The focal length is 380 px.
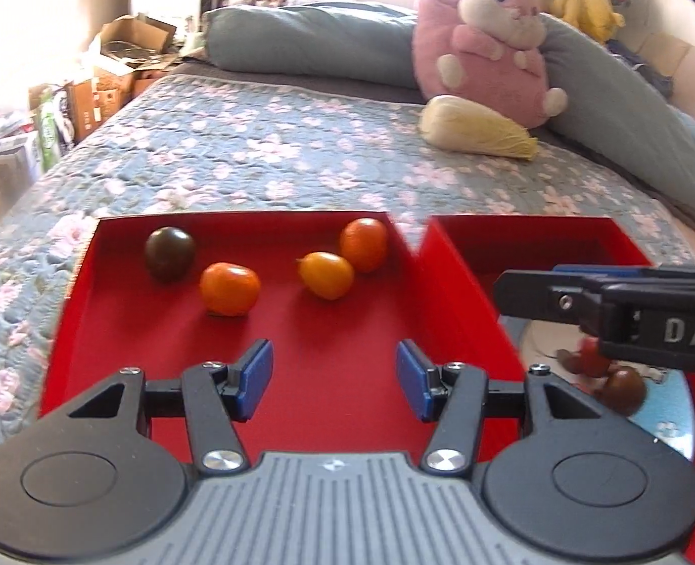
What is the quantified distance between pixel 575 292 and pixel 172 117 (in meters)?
0.532

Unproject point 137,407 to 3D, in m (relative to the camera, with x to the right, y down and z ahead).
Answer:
(-0.049, 0.030, 0.075)

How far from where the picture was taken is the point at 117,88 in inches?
54.28

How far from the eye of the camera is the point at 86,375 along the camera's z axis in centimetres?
18.0

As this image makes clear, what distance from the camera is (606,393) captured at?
21.8 cm

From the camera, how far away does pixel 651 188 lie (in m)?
0.634

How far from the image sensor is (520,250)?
0.305 metres

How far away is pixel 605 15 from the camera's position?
3.673ft

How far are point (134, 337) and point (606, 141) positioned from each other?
0.914 m

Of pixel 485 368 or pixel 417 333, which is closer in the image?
pixel 485 368

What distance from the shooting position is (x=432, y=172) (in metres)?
0.459

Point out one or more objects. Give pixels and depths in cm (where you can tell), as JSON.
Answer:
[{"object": "plate", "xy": [668, 422]}, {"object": "red tray", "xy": [441, 288], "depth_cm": 24.5}]

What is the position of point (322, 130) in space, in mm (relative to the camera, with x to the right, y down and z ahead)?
(-34, -211, 498)

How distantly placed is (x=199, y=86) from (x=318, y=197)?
0.398 metres

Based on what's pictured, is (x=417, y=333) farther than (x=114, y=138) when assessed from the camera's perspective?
No

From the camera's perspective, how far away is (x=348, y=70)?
2.259 feet

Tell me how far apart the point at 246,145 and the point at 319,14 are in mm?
458
